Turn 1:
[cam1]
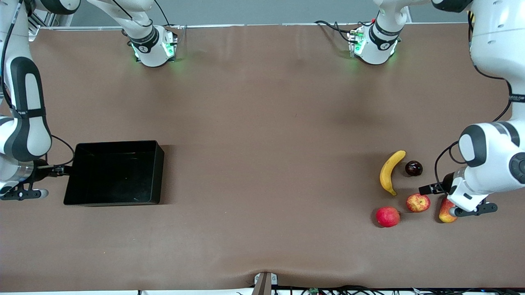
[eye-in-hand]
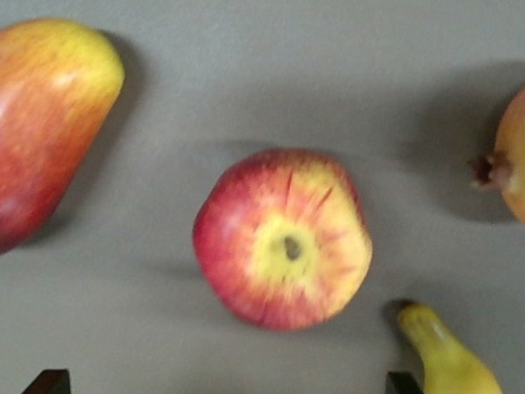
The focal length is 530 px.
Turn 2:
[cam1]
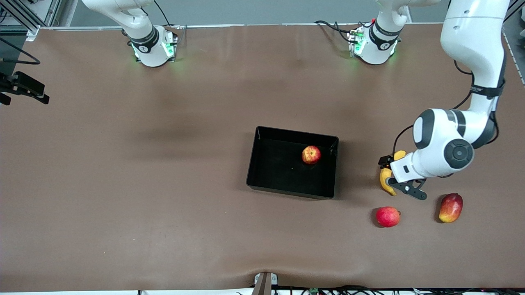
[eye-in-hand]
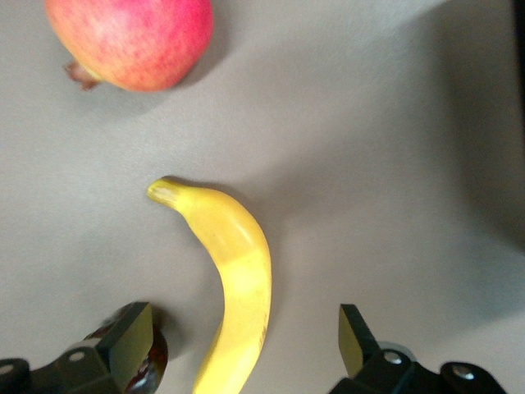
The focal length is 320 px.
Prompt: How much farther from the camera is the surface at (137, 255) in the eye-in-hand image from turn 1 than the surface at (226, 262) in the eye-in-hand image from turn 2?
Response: 5 cm

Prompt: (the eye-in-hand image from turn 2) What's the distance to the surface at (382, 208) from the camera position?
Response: 24 cm

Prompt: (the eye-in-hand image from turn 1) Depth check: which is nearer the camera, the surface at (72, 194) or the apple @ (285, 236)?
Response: The apple @ (285, 236)

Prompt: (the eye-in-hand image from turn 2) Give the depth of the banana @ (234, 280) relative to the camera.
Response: 21 cm

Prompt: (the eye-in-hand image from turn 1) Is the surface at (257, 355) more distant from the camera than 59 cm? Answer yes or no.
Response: No

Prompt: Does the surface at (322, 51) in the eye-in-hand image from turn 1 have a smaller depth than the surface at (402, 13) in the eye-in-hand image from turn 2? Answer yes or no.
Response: No

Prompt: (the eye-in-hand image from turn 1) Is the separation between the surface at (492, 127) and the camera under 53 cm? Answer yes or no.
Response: Yes

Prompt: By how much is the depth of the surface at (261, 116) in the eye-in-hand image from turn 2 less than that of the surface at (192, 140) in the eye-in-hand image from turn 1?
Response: 3 cm

